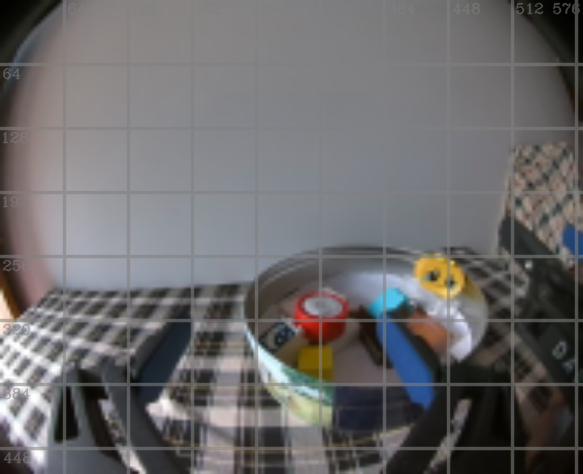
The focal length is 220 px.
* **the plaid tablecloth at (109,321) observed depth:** 30 centimeters
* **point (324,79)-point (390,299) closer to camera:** point (390,299)
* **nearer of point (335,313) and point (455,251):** point (335,313)
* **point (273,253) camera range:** 41 centimeters
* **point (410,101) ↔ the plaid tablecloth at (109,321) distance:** 70 centimeters
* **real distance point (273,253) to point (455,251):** 44 centimeters
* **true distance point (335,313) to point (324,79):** 37 centimeters
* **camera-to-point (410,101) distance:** 32 centimeters
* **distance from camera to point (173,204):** 37 centimeters
